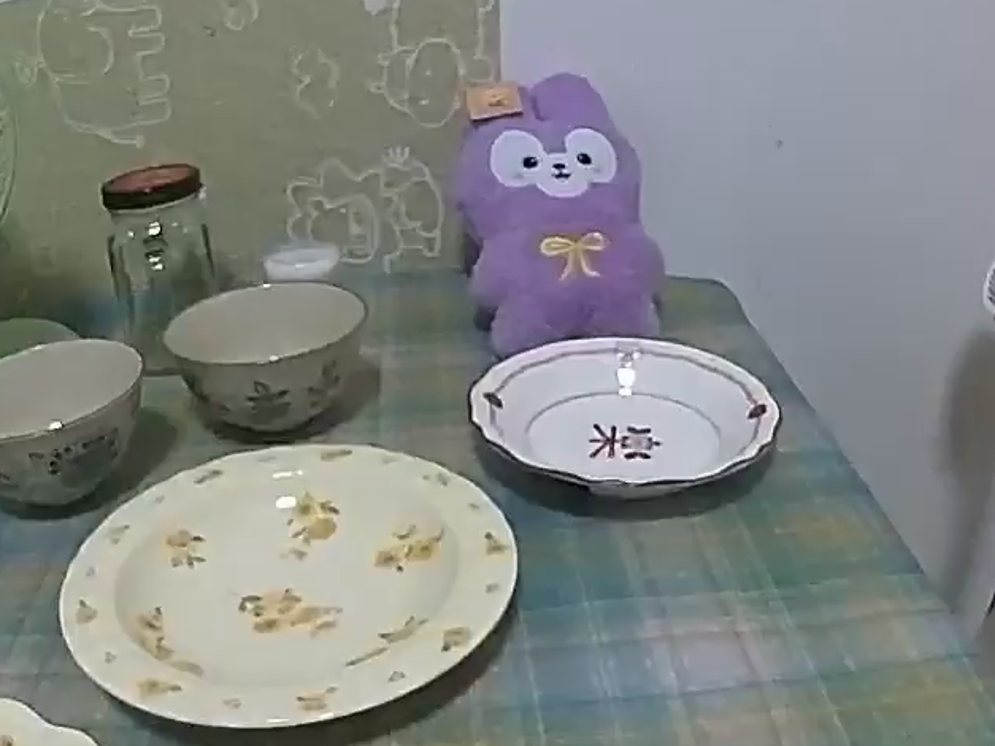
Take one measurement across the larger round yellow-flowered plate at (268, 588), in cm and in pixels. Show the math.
True size ~ 20.4 cm
Opposite edges: (62, 614), (516, 559)
Size in the image = sqrt((516 - 62)**2 + (614 - 559)**2) = 457 px
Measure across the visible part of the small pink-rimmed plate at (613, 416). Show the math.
True size ~ 17.5 cm
Opposite edges: (472, 417), (779, 417)
Size in the image = 779 - 472 = 307 px
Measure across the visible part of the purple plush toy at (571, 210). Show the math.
True size ~ 12.4 cm
Opposite edges: (470, 229), (640, 198)
Size in the image = sqrt((640 - 470)**2 + (229 - 198)**2) = 173 px
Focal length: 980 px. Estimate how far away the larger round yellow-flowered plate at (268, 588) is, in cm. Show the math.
Distance = focal length * true size / size in the image = 980 * 20.4 / 457 = 43.7 cm
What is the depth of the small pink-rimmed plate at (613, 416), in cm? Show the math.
Distance = focal length * true size / size in the image = 980 * 17.5 / 307 = 55.9 cm
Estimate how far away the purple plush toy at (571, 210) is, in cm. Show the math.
Distance = focal length * true size / size in the image = 980 * 12.4 / 173 = 70.2 cm
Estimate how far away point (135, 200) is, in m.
0.625
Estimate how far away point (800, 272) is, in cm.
80.6
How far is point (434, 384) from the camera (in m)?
0.648
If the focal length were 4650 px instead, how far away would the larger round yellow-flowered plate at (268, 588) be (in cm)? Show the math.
Distance = focal length * true size / size in the image = 4650 * 20.4 / 457 = 207.6 cm
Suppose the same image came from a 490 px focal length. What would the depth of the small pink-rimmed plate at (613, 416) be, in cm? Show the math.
Distance = focal length * true size / size in the image = 490 * 17.5 / 307 = 27.9 cm
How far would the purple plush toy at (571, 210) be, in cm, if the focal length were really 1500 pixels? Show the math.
Distance = focal length * true size / size in the image = 1500 * 12.4 / 173 = 107.5 cm
